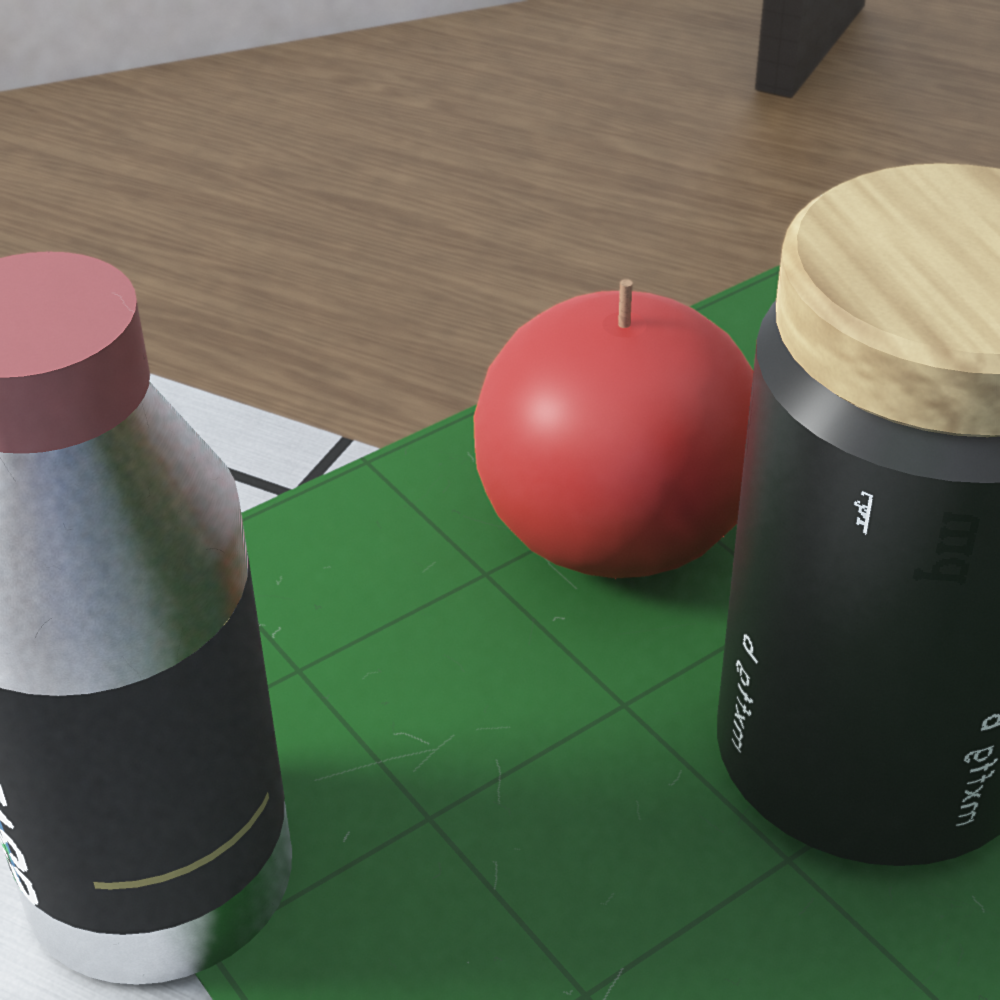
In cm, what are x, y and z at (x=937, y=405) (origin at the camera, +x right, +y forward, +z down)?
(6.3, 24.6, -1.4)

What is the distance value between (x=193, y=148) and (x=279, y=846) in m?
2.20

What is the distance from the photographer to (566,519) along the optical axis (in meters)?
0.35

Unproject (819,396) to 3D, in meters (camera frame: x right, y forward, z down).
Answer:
(0.048, 0.261, -0.016)

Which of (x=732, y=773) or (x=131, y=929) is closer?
(x=131, y=929)

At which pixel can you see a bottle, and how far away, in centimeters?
(124,649), 24.9 centimeters

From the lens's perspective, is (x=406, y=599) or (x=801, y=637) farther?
(x=406, y=599)

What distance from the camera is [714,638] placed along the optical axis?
0.36 meters

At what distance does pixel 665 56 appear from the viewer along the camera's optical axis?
2.59m

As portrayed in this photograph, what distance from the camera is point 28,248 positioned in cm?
221.5

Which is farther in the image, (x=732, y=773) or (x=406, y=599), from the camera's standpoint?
(x=406, y=599)

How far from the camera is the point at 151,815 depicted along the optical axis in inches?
10.76

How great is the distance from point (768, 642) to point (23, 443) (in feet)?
0.43

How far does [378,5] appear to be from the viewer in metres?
2.66

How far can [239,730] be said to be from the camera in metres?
0.28

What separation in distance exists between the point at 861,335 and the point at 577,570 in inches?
4.98

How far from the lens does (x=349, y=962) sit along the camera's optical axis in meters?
0.30

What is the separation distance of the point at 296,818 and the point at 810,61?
2.34 meters
